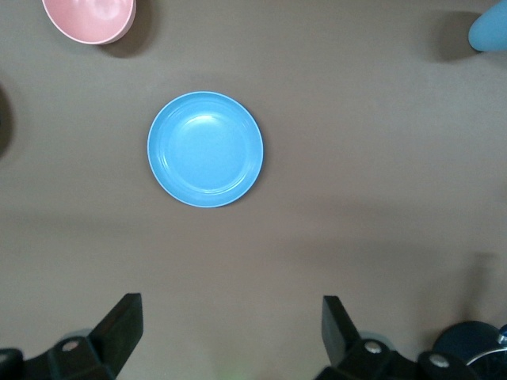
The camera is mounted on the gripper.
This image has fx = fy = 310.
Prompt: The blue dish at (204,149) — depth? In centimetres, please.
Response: 54.3 cm

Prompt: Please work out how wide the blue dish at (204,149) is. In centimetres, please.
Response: 20.3 cm

